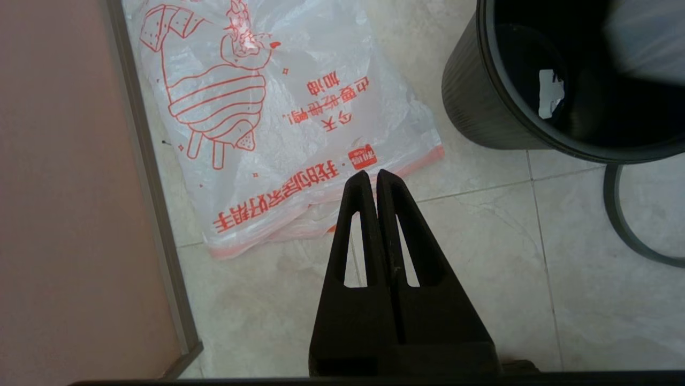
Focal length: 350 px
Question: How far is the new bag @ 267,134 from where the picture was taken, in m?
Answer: 0.533

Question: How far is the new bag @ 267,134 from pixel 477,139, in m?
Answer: 0.318

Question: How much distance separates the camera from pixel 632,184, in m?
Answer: 0.546

